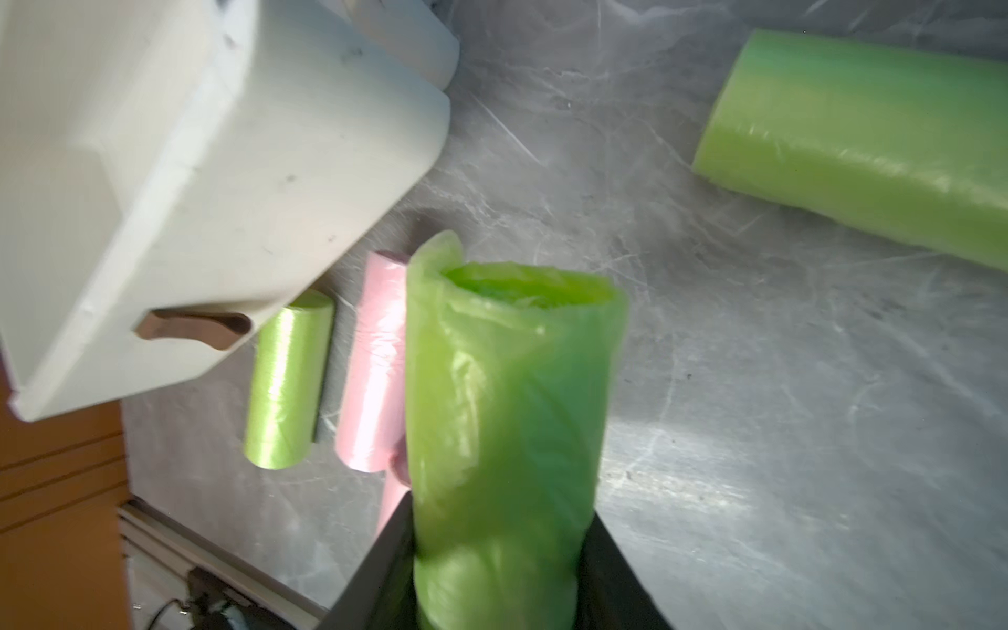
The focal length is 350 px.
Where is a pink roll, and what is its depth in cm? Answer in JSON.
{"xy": [373, 414], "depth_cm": 21.9}
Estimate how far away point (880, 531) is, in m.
0.150
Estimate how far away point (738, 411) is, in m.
0.169
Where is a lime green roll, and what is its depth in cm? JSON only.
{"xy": [856, 132], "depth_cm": 11.1}
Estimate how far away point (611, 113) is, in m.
0.183
